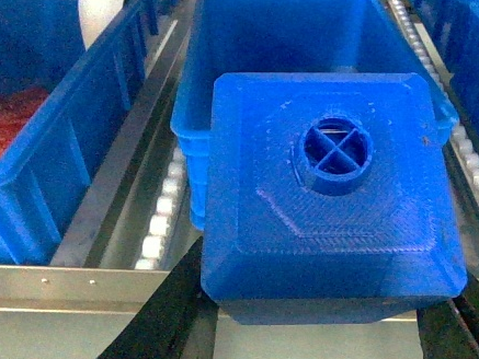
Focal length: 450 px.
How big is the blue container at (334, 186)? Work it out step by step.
Real size ≈ 4.8 cm
Opposite edges: (334, 73), (334, 322)
Size in the image = 322 - 73 = 249 px
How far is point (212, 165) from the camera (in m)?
0.08
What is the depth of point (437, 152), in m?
0.08
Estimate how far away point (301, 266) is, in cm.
6.9
